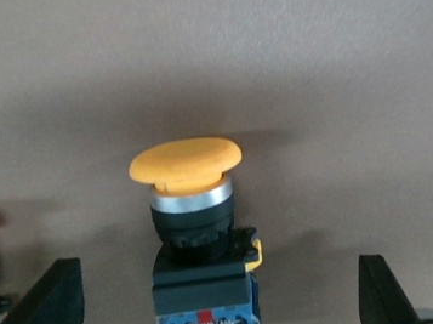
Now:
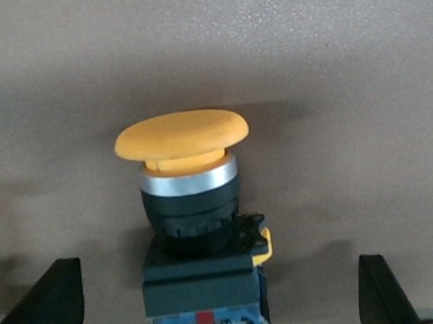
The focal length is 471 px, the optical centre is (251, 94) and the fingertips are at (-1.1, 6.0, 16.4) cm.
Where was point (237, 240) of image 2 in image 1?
[232, 250]
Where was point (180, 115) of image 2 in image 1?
[184, 143]
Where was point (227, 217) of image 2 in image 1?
[224, 230]
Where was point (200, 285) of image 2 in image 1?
[200, 288]
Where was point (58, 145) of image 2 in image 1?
[79, 167]
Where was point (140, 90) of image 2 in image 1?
[149, 115]
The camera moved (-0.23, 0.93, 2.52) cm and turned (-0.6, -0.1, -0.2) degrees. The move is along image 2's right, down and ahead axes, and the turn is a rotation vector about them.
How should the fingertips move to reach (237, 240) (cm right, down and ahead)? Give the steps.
In image 1: (232, 250)
Lens distortion: small
With the camera's turn undone = (232, 250) rotated by (0.6, 0.1, 0.2) degrees = (232, 244)
Shift in x = 232 - 237 = -5 px, too small to triangulate
Depth ≈ 14.8 cm
Right of the camera = (x - centre x) · depth / focal length = (237 - 251) · 14.8 / 471 = -0.4 cm
Down from the camera = (y - centre y) · depth / focal length = (240 - 94) · 14.8 / 471 = 4.6 cm
Offset = (right, down, depth) - fingertips = (-0.4, 4.6, 14.8) - (-1.1, 6.0, 16.4) = (0.7, -1.4, -1.6) cm
Between the fingers? maybe
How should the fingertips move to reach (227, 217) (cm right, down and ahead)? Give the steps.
In image 1: (224, 230)
Lens distortion: small
With the camera's turn undone = (224, 230) rotated by (0.6, 0.1, 0.2) degrees = (224, 225)
Shift in y = 225 - 217 = 8 px, too small to triangulate
Depth ≈ 14.5 cm
Right of the camera = (x - centre x) · depth / focal length = (227 - 251) · 14.5 / 471 = -0.7 cm
Down from the camera = (y - centre y) · depth / focal length = (217 - 94) · 14.5 / 471 = 3.8 cm
Offset = (right, down, depth) - fingertips = (-0.7, 3.8, 14.5) - (-1.1, 6.0, 16.4) = (0.4, -2.2, -1.9) cm
Between the fingers? no
